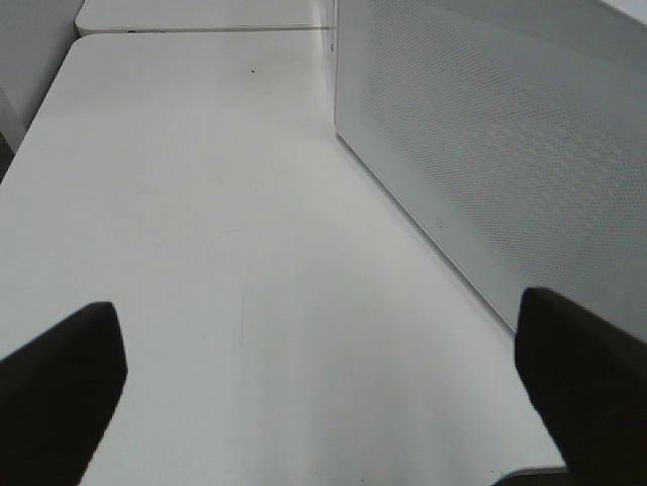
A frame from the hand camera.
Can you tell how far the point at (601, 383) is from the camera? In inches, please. 3.6 inches.
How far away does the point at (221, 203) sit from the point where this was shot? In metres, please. 0.498 metres.
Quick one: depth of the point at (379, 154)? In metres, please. 0.486 metres.
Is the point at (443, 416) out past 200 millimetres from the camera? Yes.
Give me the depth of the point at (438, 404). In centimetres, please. 36.7 centimetres.
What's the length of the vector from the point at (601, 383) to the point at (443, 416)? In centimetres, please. 29.4 centimetres.
